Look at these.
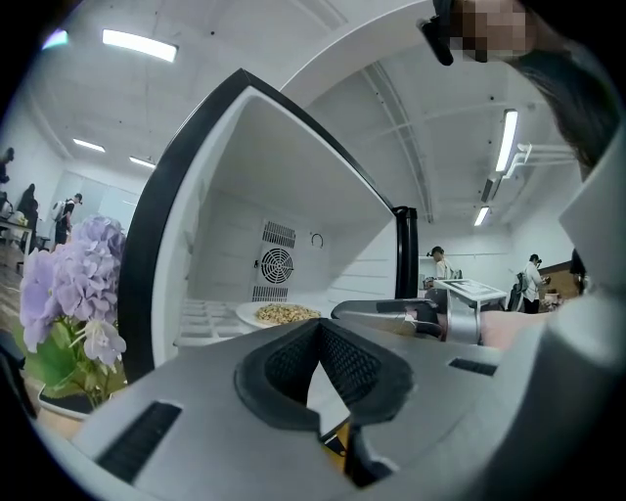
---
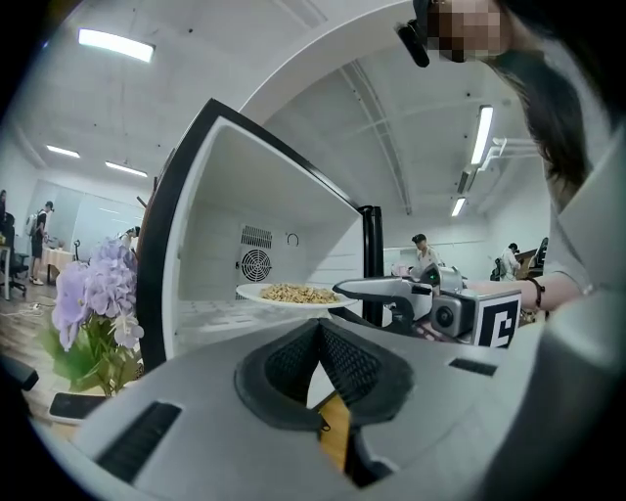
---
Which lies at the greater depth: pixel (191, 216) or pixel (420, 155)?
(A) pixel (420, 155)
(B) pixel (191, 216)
A
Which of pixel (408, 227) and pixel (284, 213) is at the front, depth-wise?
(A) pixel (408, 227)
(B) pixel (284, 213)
B
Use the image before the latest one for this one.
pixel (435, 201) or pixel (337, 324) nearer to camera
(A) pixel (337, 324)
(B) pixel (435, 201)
A
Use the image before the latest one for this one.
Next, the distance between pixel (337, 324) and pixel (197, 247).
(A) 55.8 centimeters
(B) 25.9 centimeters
B
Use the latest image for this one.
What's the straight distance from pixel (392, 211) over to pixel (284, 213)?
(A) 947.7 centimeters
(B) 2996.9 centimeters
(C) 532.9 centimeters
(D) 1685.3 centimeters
C
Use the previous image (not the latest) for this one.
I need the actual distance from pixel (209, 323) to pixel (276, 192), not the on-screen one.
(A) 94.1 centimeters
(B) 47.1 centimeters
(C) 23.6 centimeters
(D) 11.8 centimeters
C
